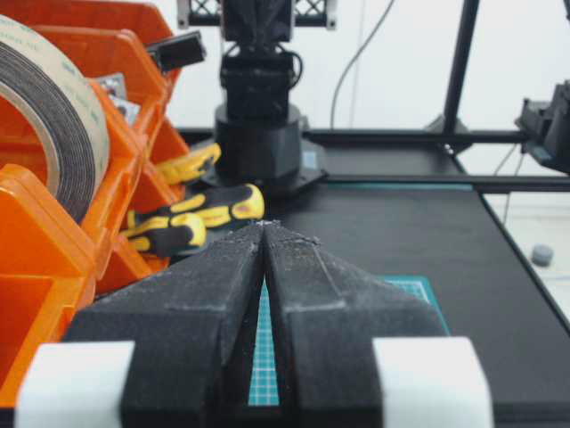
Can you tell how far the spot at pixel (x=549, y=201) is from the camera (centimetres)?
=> Looks like 207.4 centimetres.
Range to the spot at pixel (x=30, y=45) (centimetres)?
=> Its depth is about 32.1 centimetres.
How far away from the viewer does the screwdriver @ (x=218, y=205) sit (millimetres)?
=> That's 557 millimetres.
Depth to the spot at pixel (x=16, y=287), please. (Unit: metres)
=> It's about 0.316 metres away.
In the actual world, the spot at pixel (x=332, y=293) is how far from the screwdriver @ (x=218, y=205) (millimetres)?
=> Best guess: 493 millimetres.
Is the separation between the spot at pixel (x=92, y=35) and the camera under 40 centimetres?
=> No
